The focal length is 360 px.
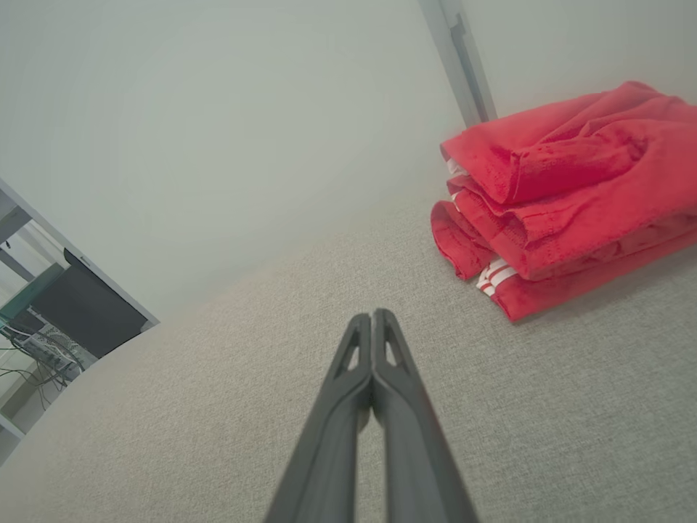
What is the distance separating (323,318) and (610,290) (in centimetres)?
23.5

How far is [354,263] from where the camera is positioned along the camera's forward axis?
402mm

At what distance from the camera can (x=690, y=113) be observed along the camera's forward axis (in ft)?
0.76

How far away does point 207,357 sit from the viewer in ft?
1.41

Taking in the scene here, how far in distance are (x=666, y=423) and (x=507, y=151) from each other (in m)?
0.19

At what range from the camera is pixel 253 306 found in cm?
47.1

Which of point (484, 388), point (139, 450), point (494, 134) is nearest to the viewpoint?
point (484, 388)

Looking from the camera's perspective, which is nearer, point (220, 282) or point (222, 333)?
point (222, 333)

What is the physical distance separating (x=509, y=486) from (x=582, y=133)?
0.23 meters

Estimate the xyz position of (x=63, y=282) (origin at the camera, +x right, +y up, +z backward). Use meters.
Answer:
(-1.140, -0.085, -1.466)

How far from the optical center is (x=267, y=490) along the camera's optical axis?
0.23 meters

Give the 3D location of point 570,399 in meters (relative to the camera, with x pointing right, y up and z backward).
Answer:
(0.116, -0.072, -0.174)

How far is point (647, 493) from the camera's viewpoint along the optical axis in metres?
0.13

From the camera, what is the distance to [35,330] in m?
1.33

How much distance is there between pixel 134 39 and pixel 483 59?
69.1cm

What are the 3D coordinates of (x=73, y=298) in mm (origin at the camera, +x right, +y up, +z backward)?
(-1106, -152, -1469)

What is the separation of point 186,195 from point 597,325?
90.2 centimetres

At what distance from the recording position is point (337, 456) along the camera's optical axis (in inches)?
2.43

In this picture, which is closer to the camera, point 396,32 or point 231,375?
point 231,375

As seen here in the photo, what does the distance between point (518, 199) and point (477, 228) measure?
3.5 centimetres

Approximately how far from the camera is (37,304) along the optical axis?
132.6 cm

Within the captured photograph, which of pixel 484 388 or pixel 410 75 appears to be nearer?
pixel 484 388

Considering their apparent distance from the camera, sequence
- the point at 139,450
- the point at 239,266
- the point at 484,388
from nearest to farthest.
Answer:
the point at 484,388 < the point at 139,450 < the point at 239,266
